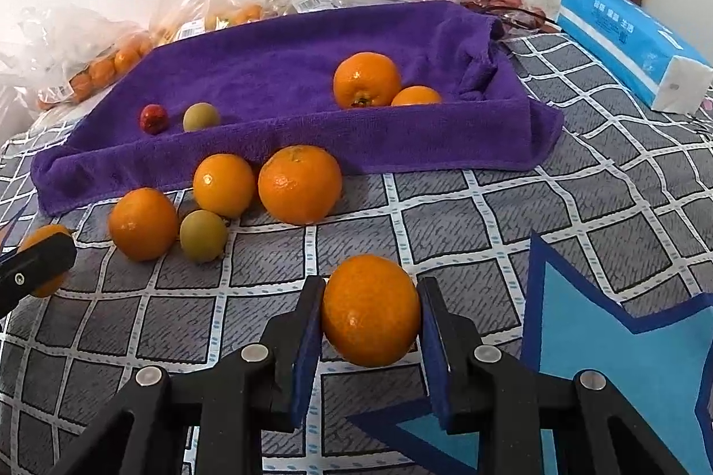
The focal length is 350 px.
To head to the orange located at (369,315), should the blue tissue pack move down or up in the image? Down.
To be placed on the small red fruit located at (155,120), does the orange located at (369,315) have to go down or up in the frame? Up.
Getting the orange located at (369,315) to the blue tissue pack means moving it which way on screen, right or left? Right.
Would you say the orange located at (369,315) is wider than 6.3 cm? No.
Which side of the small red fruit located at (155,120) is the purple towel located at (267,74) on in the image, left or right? Right.
